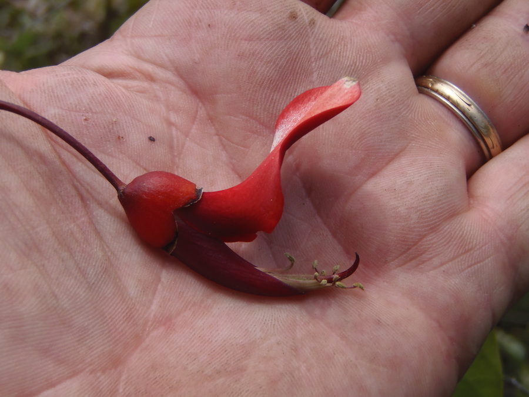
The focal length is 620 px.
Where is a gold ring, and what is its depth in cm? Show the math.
Position in the image: (463, 112)
Endpoints: (421, 76), (501, 149)
Size in pixels = sqrt((501 - 421)^2 + (149 - 76)^2) = 108 px
Real size ≈ 2.1 cm
Distance from the camera = focal length * real size / size in pixels = 620 * 2.1 / 108 = 12.1 cm
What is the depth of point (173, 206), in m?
0.098
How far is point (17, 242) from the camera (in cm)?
9.0
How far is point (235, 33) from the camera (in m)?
0.112
